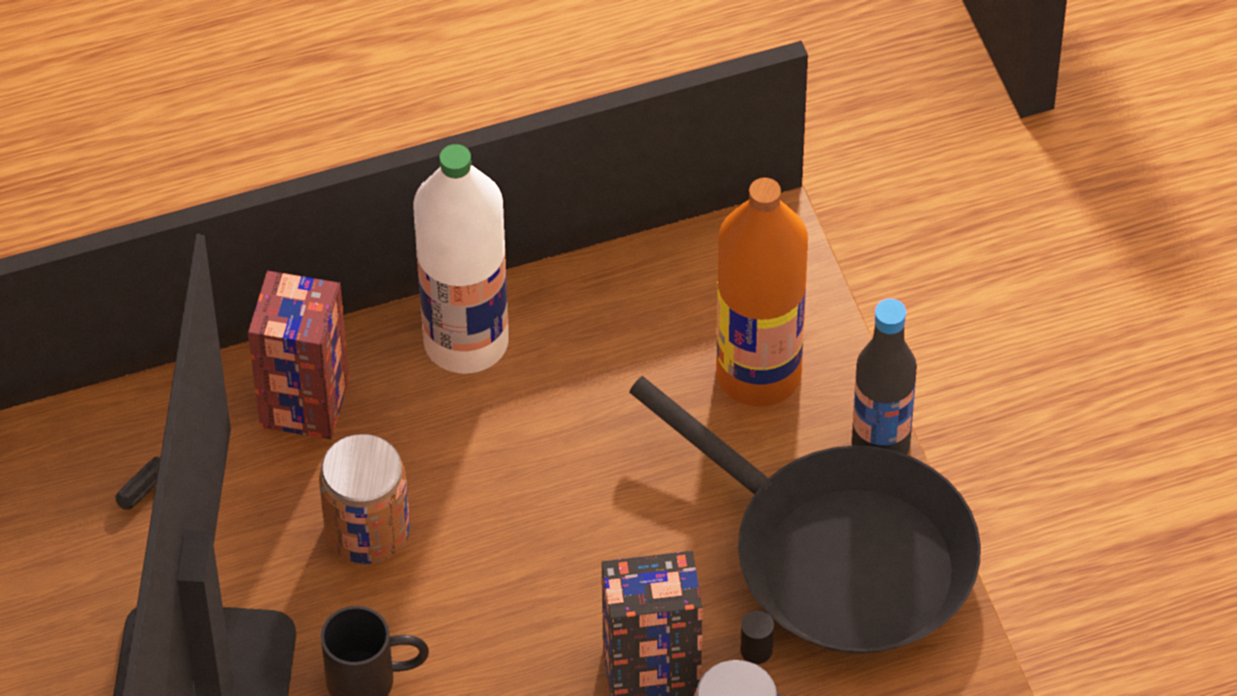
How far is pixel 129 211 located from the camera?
19.393ft

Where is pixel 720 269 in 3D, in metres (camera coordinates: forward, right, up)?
(4.535, 0.101, 0.078)

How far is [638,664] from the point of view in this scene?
4.42 metres

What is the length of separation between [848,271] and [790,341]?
4.124ft

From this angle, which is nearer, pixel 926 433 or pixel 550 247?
pixel 550 247

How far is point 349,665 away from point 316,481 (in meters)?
0.28

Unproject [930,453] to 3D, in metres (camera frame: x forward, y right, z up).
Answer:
(5.691, 0.387, -0.131)

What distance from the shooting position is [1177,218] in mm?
5893

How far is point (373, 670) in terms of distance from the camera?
4.43 metres

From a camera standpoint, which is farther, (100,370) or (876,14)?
(876,14)

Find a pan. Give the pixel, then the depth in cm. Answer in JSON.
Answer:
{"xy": [846, 538], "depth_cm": 458.4}

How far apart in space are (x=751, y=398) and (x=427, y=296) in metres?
0.35

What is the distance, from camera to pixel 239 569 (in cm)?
457.3

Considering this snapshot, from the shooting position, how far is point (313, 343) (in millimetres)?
4521

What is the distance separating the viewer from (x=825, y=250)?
479.0cm

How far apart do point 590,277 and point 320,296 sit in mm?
347

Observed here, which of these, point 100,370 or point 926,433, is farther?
point 926,433

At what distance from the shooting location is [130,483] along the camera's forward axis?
460.6cm
